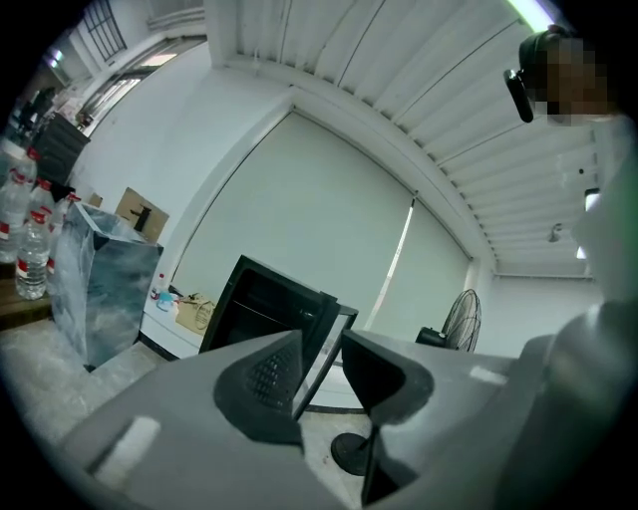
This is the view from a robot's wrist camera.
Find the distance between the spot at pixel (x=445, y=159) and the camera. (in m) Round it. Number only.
1.17

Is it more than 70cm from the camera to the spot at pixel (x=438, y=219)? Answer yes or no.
yes

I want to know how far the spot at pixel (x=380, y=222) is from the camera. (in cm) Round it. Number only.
139

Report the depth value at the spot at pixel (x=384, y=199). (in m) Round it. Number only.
1.42

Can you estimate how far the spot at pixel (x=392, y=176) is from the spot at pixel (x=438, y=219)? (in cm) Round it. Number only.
87

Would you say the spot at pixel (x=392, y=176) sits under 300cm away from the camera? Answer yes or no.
yes

